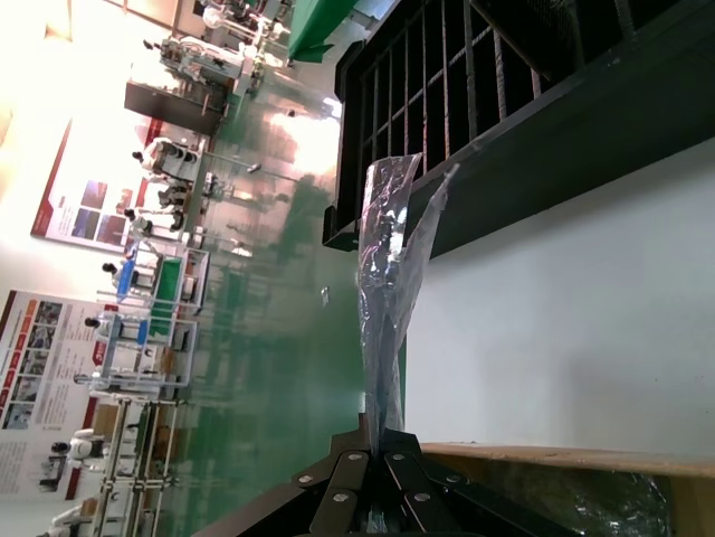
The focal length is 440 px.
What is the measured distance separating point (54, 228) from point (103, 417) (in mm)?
2831

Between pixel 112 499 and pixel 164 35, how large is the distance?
22.031 ft

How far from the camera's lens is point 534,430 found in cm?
45.3

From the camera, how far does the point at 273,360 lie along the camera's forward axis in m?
3.540

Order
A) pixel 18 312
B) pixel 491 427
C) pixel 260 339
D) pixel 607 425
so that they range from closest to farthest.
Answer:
pixel 607 425, pixel 491 427, pixel 260 339, pixel 18 312

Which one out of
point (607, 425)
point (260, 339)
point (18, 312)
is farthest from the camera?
point (18, 312)

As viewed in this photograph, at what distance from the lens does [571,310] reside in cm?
44.8

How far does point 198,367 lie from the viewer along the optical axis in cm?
596.1

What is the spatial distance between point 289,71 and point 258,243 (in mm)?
1816

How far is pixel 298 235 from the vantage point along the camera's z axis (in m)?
3.590

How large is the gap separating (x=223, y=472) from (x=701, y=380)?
4.387 meters

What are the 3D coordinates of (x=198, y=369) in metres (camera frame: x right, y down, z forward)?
(-2.119, 1.400, 5.928)

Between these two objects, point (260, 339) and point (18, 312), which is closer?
point (260, 339)

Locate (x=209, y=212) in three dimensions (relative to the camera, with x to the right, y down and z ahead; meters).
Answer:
(-2.391, -0.895, 7.220)

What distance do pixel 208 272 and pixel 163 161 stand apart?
247.3 centimetres

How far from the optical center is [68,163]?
6.484m

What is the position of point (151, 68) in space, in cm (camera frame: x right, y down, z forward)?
(-312.3, -303.3, 667.7)

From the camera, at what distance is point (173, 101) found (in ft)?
21.664

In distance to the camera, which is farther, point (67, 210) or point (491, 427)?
point (67, 210)

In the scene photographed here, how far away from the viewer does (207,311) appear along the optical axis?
6234 mm

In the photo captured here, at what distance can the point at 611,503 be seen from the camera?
1.167 ft

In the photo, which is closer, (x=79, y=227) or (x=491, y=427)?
(x=491, y=427)

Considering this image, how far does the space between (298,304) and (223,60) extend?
3.902m
